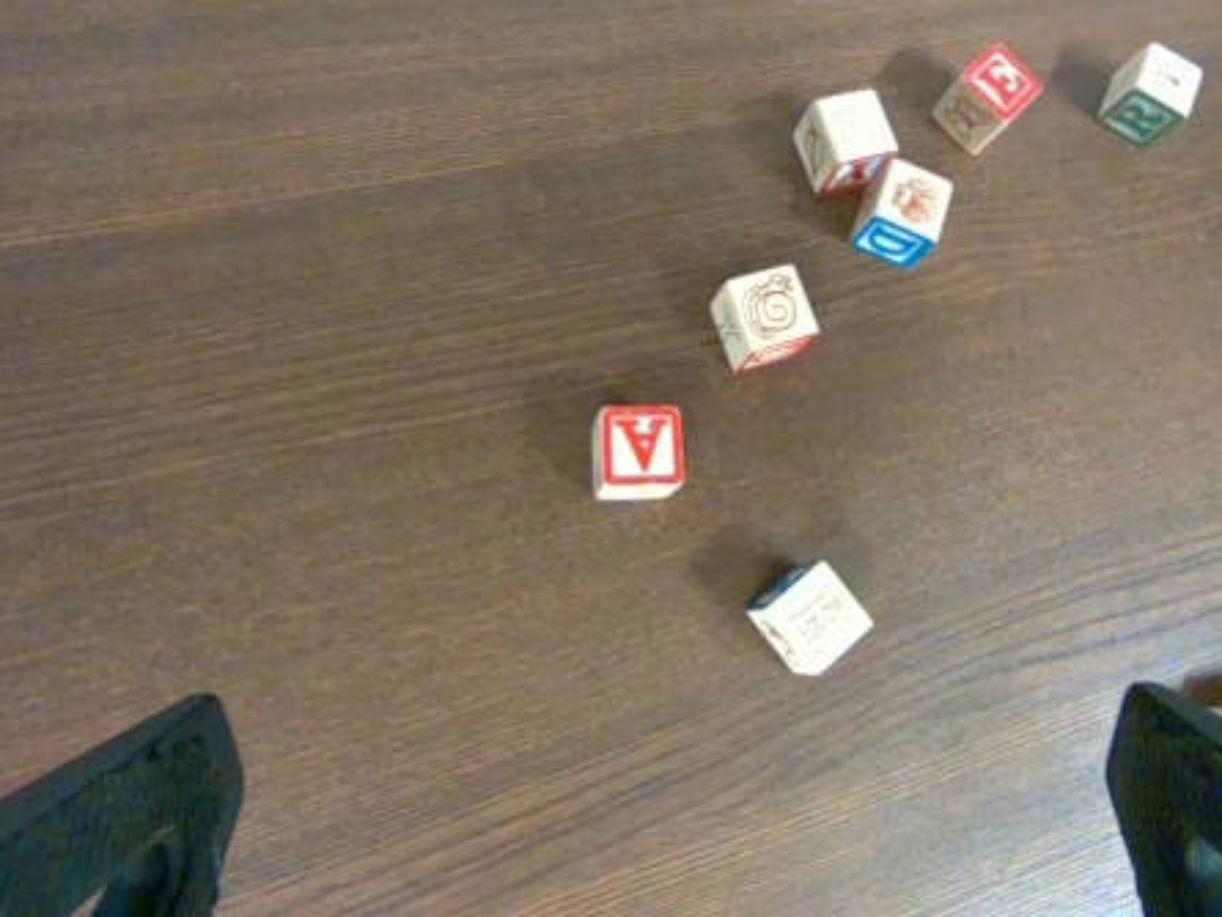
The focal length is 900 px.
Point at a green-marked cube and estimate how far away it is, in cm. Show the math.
Location: (1149, 86)
Edges: (1114, 77), (1188, 114)
Size in pixels = sqrt((1188 - 1114)**2 + (114 - 77)**2) = 83 px
Physical size ~ 4.0 cm
Depth = focal length * physical size / size in pixels = 900 * 4.0 / 83 = 43.4 cm
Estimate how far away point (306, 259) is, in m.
0.353
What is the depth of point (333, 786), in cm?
30.9
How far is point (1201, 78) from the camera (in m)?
0.471
